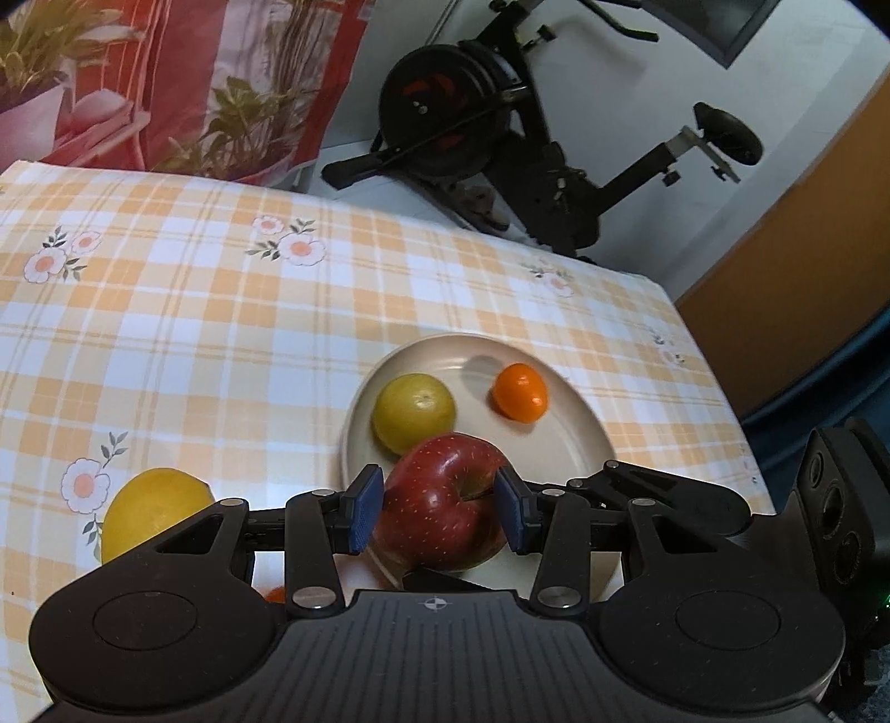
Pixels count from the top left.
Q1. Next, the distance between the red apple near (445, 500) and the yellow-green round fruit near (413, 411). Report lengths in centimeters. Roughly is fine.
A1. 8 cm.

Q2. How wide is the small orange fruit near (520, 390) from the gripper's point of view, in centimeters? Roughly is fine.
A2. 4 cm.

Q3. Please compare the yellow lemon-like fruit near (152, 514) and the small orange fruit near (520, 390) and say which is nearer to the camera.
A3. The yellow lemon-like fruit.

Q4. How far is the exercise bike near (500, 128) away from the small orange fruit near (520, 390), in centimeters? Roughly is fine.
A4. 107 cm.

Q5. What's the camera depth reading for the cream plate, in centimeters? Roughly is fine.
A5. 30 cm.

